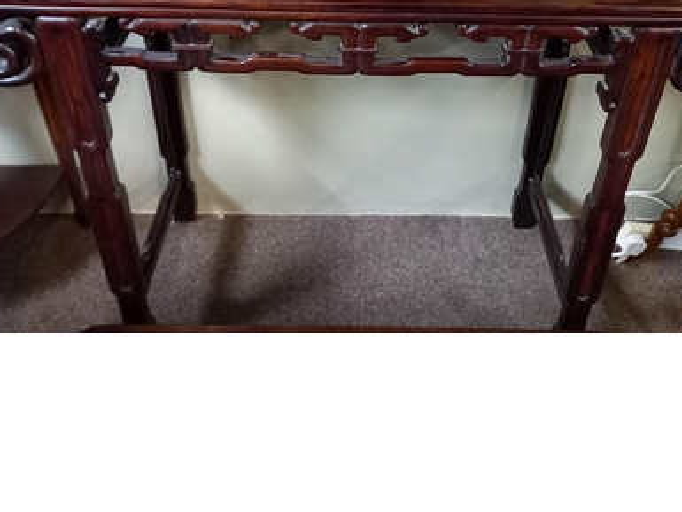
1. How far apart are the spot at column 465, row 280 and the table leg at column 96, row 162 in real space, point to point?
0.91 metres
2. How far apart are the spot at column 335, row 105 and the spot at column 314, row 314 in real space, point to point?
0.45 metres
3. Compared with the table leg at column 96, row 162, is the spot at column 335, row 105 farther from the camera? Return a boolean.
true
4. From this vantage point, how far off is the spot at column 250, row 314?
2.14 metres
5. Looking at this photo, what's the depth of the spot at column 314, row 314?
2.14 metres
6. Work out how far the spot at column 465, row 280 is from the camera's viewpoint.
2.24 metres
